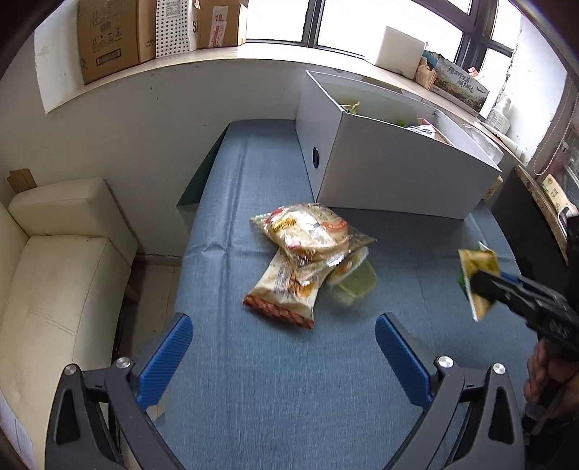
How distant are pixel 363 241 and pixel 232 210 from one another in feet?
0.468

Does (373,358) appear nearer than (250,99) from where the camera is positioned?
Yes

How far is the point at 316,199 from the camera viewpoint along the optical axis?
253mm

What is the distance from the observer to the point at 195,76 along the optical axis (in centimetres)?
28.4

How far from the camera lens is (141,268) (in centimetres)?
78.9

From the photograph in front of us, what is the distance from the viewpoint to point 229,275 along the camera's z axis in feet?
0.645

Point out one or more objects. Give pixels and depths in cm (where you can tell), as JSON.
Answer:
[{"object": "cream sofa", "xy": [54, 275]}, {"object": "clear jelly cup", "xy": [356, 284]}, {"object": "table", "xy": [290, 391], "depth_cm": 14.8}, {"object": "white divided box", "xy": [394, 170], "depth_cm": 21.2}]

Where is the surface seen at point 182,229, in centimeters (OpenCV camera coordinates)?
(-32.9, -6.8, 65.1)

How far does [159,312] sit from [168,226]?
1.102ft

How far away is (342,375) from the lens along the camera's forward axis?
6.24 inches

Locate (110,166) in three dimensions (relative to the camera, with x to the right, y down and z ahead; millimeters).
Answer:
(-456, -220, 412)

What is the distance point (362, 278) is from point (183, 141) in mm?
442

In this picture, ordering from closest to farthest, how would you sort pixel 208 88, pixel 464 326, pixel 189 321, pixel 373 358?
pixel 189 321 → pixel 373 358 → pixel 464 326 → pixel 208 88

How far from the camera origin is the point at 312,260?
181 millimetres

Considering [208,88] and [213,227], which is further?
[208,88]

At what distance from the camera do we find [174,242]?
71.0cm

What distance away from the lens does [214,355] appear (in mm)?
156

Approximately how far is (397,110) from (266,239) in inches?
13.95
